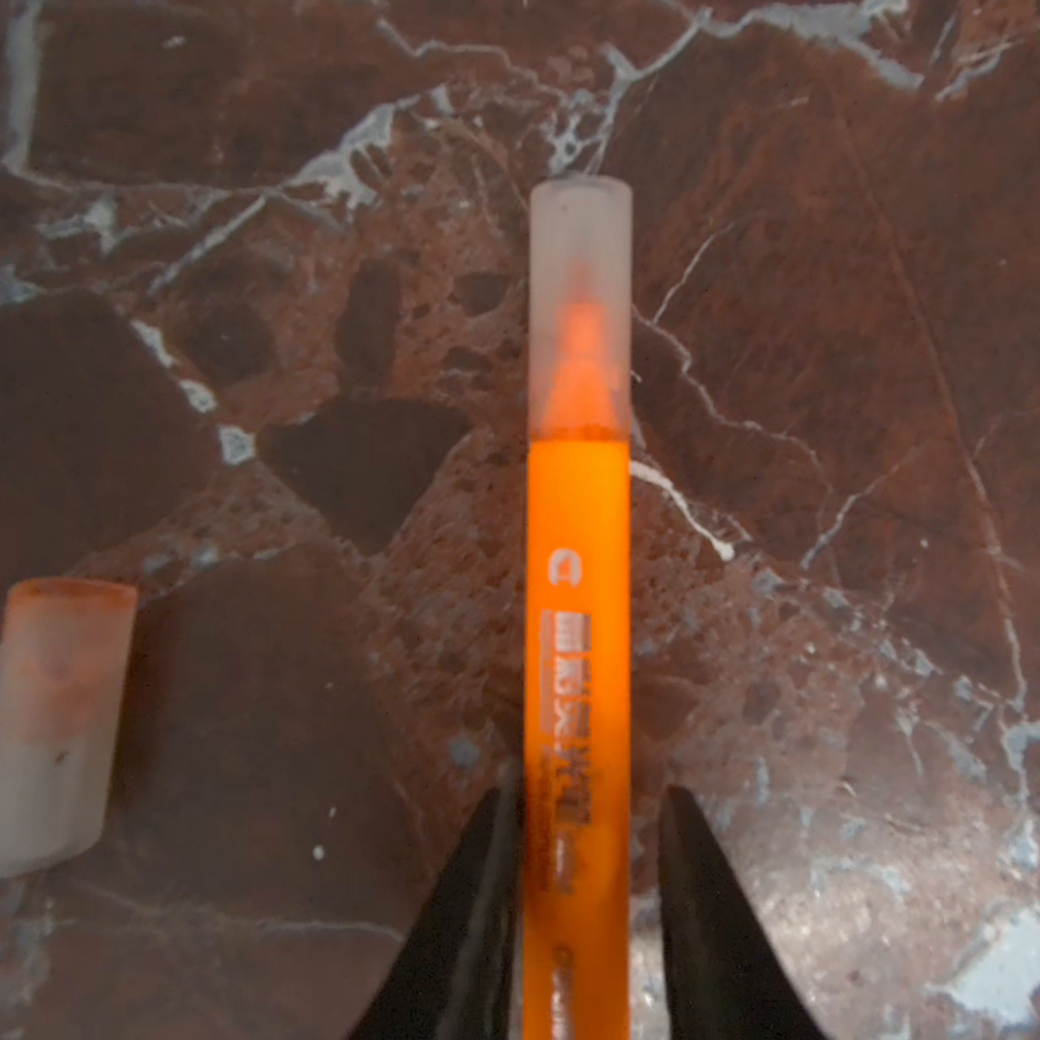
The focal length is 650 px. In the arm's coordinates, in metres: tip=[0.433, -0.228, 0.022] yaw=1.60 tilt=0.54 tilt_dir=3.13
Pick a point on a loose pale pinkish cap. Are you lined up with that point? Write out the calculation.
Loose pale pinkish cap: pixel (49, 723)
Going straight down, the gripper lands at: (583, 833)
Gap right in the image ≈ -0.076 m
Gap up in the image ≈ 0.016 m
Image right, in the arm's axes = (cos(yaw), sin(yaw)) = (cos(1.60), sin(1.60)) = (-0.029, 1.000)
Image up, in the arm's axes = (-sin(yaw), cos(yaw)) = (-1.000, -0.029)
Move = gap right × image right + gap up × image up = -0.076 × (-0.029, 1.000) + 0.016 × (-1.000, -0.029) = (-0.014, -0.076) m
New position = tip + move = (0.433, -0.228) + (-0.014, -0.076) = (0.419, -0.304) m
Length of the move = √((-0.014)² + (-0.076)²) = 0.077 m
Lined up (within 0.02 m)? 0.077 ≥ 0.02, so no
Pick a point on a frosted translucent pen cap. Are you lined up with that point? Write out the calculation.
Frosted translucent pen cap: pixel (580, 299)
Going straight down, the gripper lands at: (583, 833)
Gap right in the image ≈ -0.001 m
Gap up in the image ≈ 0.072 m
Image right, in the arm's axes = (cos(yaw), sin(yaw)) = (cos(1.60), sin(1.60)) = (-0.029, 1.000)
Image up, in the arm's axes = (-sin(yaw), cos(yaw)) = (-1.000, -0.029)
Move = gap right × image right + gap up × image up = -0.001 × (-0.029, 1.000) + 0.072 × (-1.000, -0.029) = (-0.072, -0.003) m
New position = tip + move = (0.433, -0.228) + (-0.072, -0.003) = (0.361, -0.231) m
Length of the move = √((-0.072)² + (-0.003)²) = 0.072 m
Lined up (within 0.02 m)? 0.072 ≥ 0.02, so no
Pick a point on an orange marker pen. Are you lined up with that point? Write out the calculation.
Orange marker pen: pixel (578, 631)
Going straight down, the gripper lands at: (583, 833)
Gap right in the image ≈ -0.001 m
Gap up in the image ≈ 0.028 m
Image right, in the arm's axes = (cos(yaw), sin(yaw)) = (cos(1.60), sin(1.60)) = (-0.029, 1.000)
Image up, in the arm's axes = (-sin(yaw), cos(yaw)) = (-1.000, -0.029)
Move = gap right × image right + gap up × image up = -0.001 × (-0.029, 1.000) + 0.028 × (-1.000, -0.029) = (-0.028, -0.002) m
New position = tip + move = (0.433, -0.228) + (-0.028, -0.002) = (0.405, -0.230) m
Length of the move = √((-0.028)² + (-0.002)²) = 0.028 m
Lined up (within 0.02 m)? 0.028 ≥ 0.02, so no
